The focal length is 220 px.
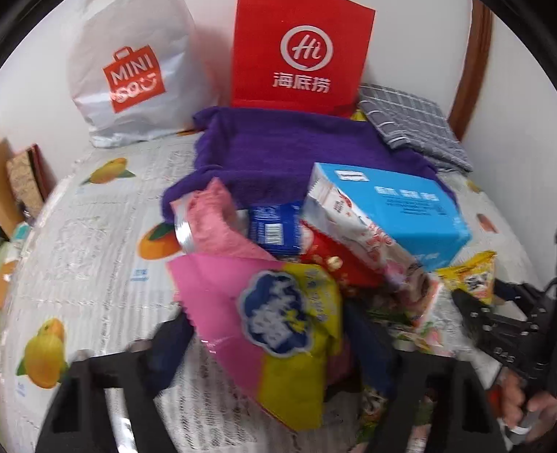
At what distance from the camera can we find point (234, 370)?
0.246 ft

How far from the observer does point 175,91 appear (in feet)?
0.848

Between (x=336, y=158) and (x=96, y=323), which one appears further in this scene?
(x=336, y=158)

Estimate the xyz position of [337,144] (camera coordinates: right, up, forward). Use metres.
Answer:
(0.098, 0.137, 0.343)

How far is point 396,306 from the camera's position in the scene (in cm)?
11.7

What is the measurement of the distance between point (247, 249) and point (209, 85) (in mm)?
318

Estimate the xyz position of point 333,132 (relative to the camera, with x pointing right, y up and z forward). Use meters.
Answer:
(0.097, 0.167, 0.365)

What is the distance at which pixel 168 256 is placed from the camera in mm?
165

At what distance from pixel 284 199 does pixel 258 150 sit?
0.385ft

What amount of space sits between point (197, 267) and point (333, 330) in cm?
7.1

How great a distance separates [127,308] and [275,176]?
165 mm

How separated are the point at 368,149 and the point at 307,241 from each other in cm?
30.0

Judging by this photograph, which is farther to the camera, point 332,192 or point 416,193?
point 416,193

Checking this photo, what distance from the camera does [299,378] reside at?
76mm

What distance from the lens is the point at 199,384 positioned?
0.103 m

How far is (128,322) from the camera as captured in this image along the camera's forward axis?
0.121 m

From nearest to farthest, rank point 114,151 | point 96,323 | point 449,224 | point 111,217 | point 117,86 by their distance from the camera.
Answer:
point 96,323 → point 449,224 → point 111,217 → point 117,86 → point 114,151

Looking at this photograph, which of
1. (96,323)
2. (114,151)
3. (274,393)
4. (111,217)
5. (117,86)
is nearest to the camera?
(274,393)

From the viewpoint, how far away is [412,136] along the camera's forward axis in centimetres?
33.3

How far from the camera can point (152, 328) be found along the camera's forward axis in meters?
0.123

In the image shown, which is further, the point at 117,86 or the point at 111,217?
the point at 117,86

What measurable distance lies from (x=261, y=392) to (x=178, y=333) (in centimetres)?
4.1

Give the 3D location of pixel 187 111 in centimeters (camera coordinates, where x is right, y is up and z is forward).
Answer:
(-14.1, 18.2, 29.8)
